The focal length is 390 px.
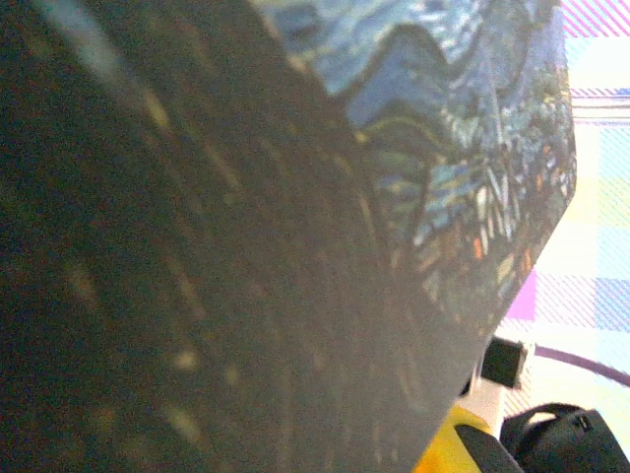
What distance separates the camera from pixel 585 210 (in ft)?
2.185

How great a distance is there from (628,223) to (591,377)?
267 mm

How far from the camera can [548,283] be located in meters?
0.661

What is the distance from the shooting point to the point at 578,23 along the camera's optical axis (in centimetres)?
51.3

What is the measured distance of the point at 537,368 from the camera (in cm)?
64.5

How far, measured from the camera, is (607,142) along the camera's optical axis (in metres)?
0.675

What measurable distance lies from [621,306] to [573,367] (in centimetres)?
12.6

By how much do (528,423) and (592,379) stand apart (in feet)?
1.660

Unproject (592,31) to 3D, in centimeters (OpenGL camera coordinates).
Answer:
(38.7, 28.3, -52.4)

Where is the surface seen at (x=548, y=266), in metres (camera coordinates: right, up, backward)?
(0.416, -0.050, -0.666)

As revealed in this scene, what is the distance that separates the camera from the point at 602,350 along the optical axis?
626 mm

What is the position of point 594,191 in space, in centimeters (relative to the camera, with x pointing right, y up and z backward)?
(49.8, 8.1, -66.8)

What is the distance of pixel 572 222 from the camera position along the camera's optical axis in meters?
0.668

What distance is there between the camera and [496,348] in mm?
192

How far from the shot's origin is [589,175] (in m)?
0.674

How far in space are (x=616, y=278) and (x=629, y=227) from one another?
0.091 metres
